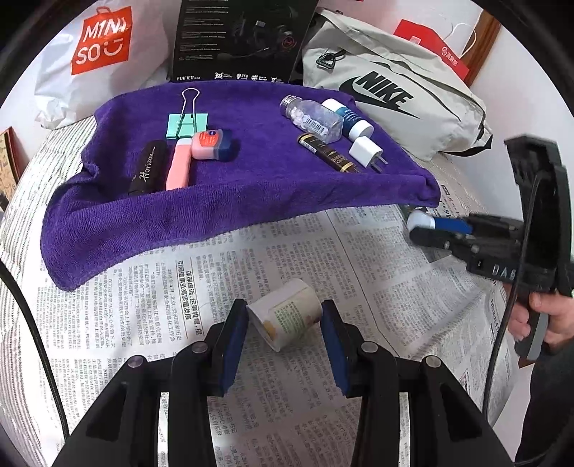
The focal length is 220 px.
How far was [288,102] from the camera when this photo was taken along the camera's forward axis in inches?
9.06

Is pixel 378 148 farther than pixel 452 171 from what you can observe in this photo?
No

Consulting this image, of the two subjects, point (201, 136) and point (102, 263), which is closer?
point (102, 263)

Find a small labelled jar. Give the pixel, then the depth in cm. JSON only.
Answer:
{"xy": [287, 316], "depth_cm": 10.1}

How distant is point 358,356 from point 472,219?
0.672 feet

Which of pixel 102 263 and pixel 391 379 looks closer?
pixel 391 379

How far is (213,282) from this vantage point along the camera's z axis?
0.429 ft

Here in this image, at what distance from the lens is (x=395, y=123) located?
0.30 m

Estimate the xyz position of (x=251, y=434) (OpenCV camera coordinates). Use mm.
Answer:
(-17, 98, 85)

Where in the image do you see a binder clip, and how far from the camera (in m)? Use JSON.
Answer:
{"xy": [187, 124], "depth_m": 0.179}

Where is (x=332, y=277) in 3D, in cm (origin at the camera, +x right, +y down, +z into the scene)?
(3.5, 2.0, 15.4)

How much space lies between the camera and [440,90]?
231 millimetres

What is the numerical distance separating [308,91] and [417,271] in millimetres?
285

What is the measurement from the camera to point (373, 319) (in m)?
0.14

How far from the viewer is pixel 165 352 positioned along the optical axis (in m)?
0.10

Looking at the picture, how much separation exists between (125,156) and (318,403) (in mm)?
252

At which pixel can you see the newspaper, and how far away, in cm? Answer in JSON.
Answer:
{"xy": [251, 258], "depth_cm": 14.6}

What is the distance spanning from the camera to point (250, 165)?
18.5 centimetres

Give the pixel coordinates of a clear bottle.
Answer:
(312, 117)

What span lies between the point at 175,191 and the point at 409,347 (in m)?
0.19

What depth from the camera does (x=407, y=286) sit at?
167 mm
